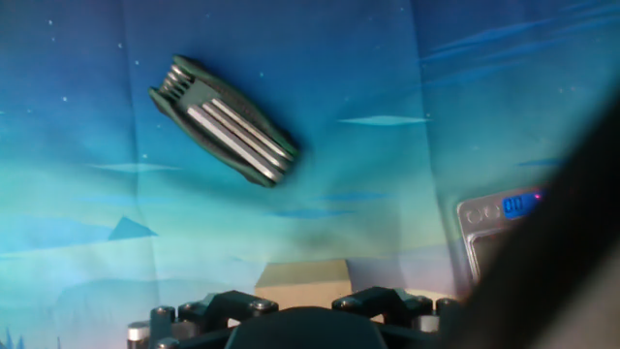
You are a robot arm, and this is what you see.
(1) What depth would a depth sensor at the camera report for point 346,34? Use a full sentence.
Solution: Point 346,34 has a depth from the camera of 0.318 meters.
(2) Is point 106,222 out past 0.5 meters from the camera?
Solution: No.
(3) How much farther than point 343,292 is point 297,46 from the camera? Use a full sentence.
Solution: From the camera, point 297,46 is more distant than point 343,292 by 0.059 meters.
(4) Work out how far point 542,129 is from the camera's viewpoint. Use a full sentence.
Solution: The camera's distance to point 542,129 comes out to 0.313 meters.
